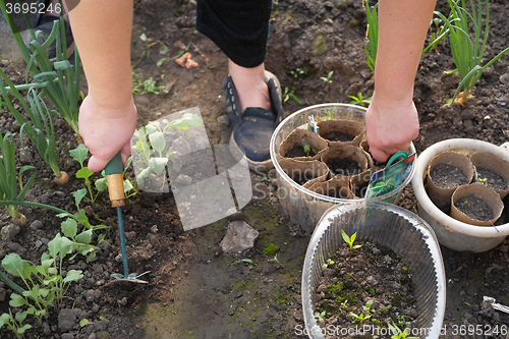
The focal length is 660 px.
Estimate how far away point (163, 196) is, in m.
1.083
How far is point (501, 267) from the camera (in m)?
0.989
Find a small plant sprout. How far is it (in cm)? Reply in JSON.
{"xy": [350, 241], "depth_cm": 94.6}
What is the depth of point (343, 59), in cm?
124.9
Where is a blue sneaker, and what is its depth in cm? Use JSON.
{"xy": [253, 124], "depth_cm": 115.7}
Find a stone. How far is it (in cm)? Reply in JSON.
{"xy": [238, 237], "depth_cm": 103.7}
